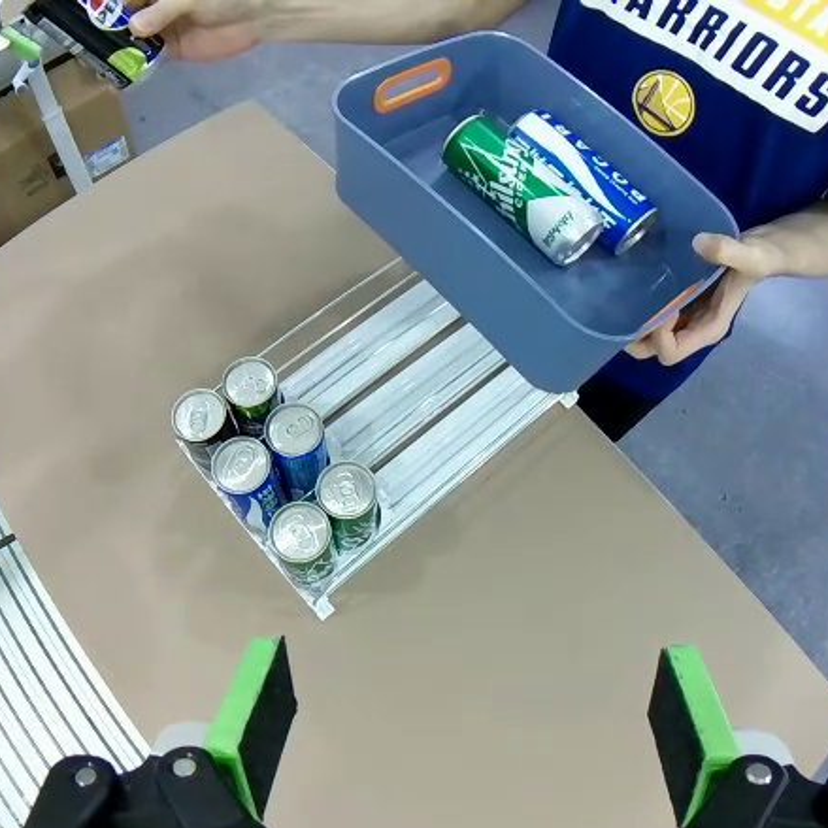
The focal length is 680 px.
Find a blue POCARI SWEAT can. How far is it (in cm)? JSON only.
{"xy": [242, 470], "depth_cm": 55.5}
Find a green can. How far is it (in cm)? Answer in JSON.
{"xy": [496, 165], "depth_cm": 47.5}
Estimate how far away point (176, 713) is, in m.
0.607
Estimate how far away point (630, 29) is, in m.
0.496
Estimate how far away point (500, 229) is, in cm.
50.5
